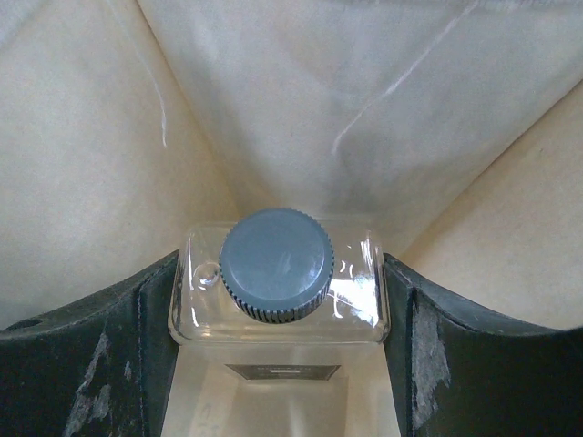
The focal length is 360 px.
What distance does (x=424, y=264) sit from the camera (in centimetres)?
15.9

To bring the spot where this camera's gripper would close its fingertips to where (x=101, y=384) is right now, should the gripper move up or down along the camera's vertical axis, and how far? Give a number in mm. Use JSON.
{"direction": "down", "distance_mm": 18}

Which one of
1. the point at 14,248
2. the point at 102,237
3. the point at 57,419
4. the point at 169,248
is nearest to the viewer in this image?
the point at 57,419

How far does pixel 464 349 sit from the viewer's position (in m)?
0.072

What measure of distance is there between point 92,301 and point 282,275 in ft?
0.161

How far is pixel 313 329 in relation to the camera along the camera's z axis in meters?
0.115

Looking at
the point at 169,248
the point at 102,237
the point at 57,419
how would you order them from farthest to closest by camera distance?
the point at 169,248 > the point at 102,237 > the point at 57,419

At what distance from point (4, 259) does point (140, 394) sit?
4.7 cm

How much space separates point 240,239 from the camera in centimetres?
10.8

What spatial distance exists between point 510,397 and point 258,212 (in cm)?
7.7

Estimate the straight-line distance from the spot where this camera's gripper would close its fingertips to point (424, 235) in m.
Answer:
0.059

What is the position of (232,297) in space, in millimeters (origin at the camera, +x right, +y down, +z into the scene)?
(-19, 23, 102)

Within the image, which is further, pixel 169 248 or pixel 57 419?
pixel 169 248

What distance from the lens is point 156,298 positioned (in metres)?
0.103

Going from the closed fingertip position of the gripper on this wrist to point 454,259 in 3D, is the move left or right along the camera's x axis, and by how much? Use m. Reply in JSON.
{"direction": "right", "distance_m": 0.065}

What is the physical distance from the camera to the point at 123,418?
0.275 feet

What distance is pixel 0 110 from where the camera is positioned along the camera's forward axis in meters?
0.077

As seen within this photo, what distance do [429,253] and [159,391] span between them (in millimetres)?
115

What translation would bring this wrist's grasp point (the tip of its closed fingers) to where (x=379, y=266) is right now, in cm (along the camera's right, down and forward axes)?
(3.2, 0.1, -2.2)

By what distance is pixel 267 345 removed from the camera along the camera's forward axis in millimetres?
117

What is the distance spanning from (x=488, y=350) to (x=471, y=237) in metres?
0.079

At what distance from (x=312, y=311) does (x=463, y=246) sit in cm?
6.6

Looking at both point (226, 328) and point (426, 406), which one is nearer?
point (426, 406)

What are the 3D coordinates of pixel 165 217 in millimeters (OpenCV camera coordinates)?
(-50, 0, 133)

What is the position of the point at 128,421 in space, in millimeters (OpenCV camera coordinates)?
(-41, 50, 87)

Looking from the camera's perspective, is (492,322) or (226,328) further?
(226,328)

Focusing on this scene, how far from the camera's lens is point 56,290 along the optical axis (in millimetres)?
100
